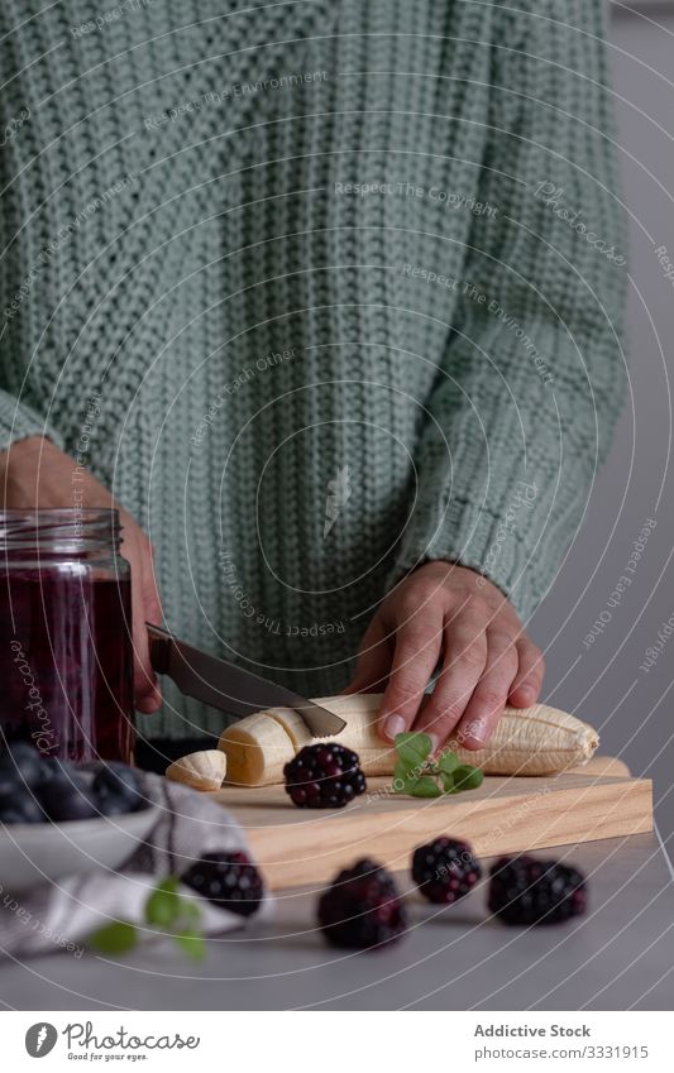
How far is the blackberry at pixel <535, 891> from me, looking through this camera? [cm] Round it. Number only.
62

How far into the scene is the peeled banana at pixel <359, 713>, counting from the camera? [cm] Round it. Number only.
80

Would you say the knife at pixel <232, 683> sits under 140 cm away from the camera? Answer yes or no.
yes

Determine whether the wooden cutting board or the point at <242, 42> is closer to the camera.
wooden cutting board

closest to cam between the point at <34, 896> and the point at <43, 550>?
point at <34, 896>

